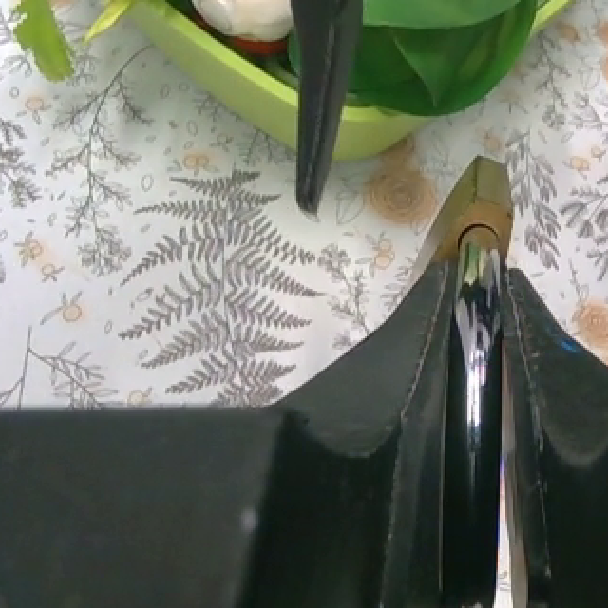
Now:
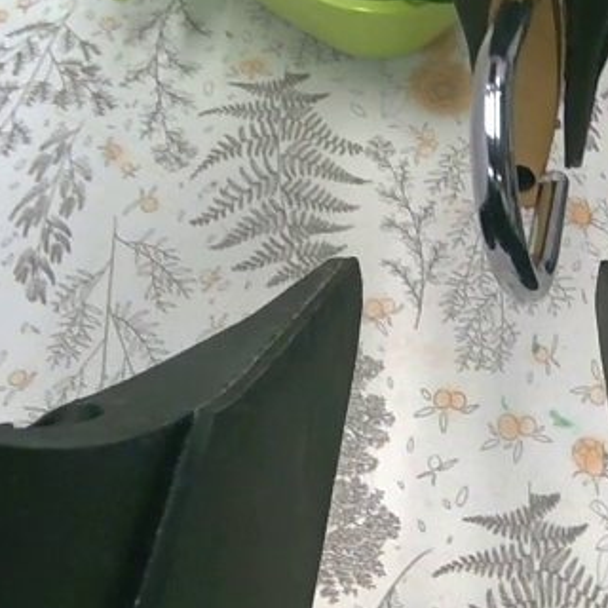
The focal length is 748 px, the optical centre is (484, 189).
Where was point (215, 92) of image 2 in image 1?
[154, 187]
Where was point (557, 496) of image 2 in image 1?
out of view
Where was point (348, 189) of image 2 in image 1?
[299, 301]
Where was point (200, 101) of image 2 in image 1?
[137, 197]
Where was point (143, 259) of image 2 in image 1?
[61, 377]
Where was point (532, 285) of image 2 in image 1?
moved
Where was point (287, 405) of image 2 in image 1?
on the gripper
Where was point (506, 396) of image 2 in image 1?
hidden
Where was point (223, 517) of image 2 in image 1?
on the gripper
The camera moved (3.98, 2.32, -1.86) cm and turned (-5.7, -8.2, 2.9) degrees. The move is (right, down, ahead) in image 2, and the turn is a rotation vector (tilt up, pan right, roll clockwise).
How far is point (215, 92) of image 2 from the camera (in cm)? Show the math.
Match in image 1: (154, 187)
Lens distortion: small
Without the rotation = (154, 187) rotated by (5.7, 8.2, -2.9) degrees = (273, 128)
Parallax in x = 273 - 215 = 58 px
Pixels from centre = 273 - 484 = -211 px
Depth = (focal length * move right - pixels from centre * move ahead) / parallax = (748 * 3.98 - (-211) * (-1.86)) / 58 = (2977.04 - 392.46) / 58 = 2584.58 / 58 = 44.6 cm
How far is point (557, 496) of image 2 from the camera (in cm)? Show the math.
Match in image 1: out of view, so can't triangulate
Depth by eye: about 36.9 cm
